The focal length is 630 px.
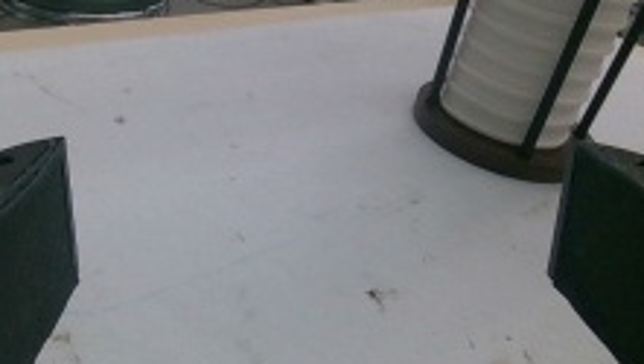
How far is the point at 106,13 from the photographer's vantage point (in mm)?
1035

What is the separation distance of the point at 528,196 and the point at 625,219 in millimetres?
255

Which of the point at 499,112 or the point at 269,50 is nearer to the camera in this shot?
the point at 499,112

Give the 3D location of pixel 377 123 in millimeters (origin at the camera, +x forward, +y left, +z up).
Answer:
(372, -31, 34)

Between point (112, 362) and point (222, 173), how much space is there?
0.388ft

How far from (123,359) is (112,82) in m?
0.192

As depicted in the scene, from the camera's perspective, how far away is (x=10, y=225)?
7.7 cm

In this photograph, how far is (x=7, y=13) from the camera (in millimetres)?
1012

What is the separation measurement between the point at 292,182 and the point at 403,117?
0.368 ft

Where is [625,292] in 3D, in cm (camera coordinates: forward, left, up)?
(9.2, -4.2, -1.5)

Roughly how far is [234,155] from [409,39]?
0.842ft

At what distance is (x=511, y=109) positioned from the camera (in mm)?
348

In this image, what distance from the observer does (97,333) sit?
0.198m

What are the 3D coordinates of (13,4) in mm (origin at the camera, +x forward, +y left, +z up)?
(999, 515, 297)

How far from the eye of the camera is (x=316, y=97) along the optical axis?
1.260ft

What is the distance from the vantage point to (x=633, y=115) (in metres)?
0.480

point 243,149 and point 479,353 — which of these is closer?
point 479,353

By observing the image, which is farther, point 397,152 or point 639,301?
point 397,152

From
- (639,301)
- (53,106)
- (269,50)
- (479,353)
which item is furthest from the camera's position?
(269,50)

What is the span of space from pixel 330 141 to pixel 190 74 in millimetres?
98

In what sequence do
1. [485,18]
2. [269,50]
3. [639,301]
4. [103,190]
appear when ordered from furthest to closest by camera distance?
[269,50], [485,18], [103,190], [639,301]

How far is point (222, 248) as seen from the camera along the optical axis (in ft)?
0.809

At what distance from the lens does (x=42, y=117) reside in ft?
0.965
